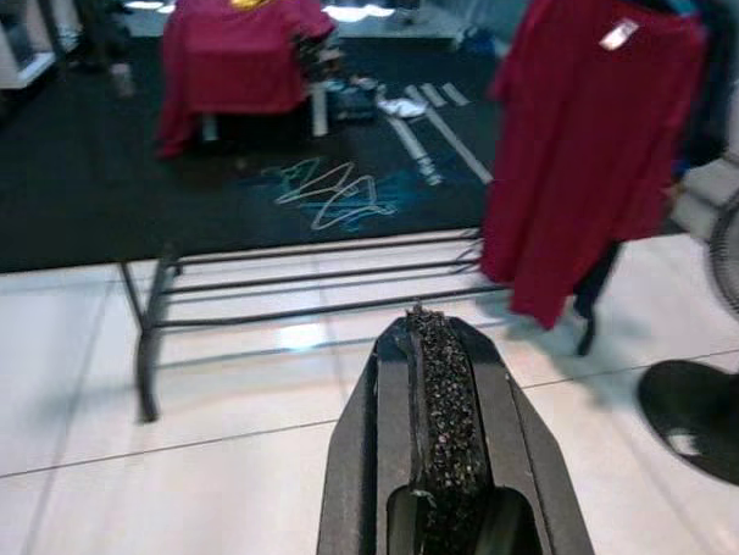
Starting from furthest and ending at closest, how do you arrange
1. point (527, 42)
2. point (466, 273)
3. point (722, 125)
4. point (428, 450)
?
point (466, 273) > point (527, 42) > point (722, 125) > point (428, 450)

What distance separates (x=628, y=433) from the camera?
3.273ft

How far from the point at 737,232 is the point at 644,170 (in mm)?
214

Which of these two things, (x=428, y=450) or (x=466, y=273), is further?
(x=466, y=273)

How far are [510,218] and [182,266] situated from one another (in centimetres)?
86.9

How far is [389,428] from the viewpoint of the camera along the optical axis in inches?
2.91

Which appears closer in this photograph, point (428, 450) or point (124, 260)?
point (428, 450)

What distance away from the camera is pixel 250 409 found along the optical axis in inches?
40.17

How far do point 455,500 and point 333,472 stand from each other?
0.063 ft

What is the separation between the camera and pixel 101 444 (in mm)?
951

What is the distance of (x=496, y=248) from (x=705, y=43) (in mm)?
553

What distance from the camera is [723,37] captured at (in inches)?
26.89

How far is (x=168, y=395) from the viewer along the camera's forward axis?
3.409 feet

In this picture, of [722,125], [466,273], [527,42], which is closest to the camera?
[722,125]

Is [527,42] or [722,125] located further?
[527,42]

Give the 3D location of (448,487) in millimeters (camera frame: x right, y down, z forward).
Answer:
(11, 28, 68)

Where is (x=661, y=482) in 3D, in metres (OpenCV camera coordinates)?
(0.544, 0.381, 0.918)

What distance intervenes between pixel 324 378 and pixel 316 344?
0.104 metres

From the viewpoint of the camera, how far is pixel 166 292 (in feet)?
3.736

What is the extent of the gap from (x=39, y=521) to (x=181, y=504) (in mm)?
226

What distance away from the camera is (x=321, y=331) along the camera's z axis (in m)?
1.199

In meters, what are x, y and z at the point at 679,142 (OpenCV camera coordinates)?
(0.483, -0.211, 0.761)

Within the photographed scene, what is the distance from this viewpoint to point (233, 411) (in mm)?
1014
